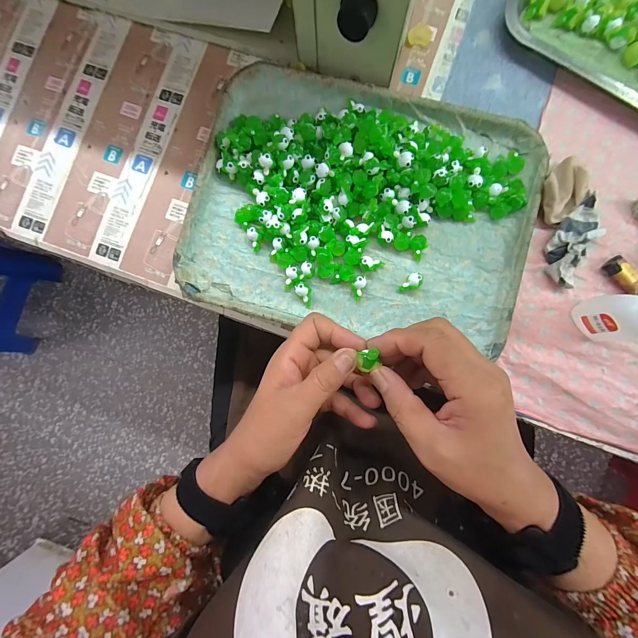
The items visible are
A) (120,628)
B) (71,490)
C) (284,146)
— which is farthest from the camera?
(71,490)

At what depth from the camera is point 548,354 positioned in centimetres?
31.6

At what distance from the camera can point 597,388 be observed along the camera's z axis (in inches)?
12.24

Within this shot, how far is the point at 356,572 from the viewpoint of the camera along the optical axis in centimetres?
20.5

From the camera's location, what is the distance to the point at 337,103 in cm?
33.3

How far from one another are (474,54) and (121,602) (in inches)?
23.31

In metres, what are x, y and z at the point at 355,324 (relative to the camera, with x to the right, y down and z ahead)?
(0.038, 0.005, 0.319)

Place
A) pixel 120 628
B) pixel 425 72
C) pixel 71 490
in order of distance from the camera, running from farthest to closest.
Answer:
pixel 71 490
pixel 425 72
pixel 120 628

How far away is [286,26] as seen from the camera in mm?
325

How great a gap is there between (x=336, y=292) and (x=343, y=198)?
95 mm

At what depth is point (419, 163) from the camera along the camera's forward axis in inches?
12.00

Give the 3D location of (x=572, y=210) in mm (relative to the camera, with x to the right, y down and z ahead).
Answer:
(261, -111, 315)

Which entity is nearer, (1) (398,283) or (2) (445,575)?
(2) (445,575)

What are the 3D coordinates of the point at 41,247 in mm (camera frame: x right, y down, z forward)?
(-319, -82, 351)

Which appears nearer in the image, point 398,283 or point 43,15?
point 398,283

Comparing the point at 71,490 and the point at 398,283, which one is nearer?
the point at 398,283

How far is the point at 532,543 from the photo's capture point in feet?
0.640

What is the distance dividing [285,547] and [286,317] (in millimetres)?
186

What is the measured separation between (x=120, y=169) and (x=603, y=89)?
1.720ft

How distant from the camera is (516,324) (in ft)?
1.048

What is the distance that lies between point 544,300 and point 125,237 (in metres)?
0.461

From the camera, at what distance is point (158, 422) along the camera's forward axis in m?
1.091

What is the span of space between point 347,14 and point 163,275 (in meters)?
0.296
